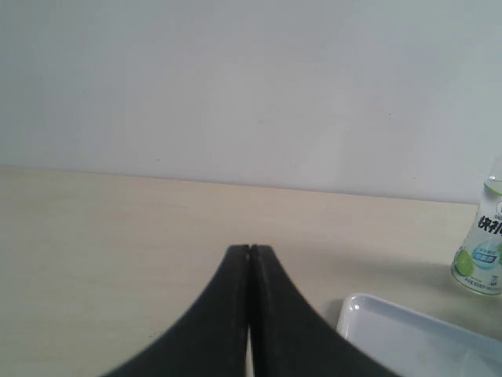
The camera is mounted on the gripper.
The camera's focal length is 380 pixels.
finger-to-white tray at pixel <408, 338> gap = 0.36 metres
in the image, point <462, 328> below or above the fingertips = below
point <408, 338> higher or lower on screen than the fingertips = lower
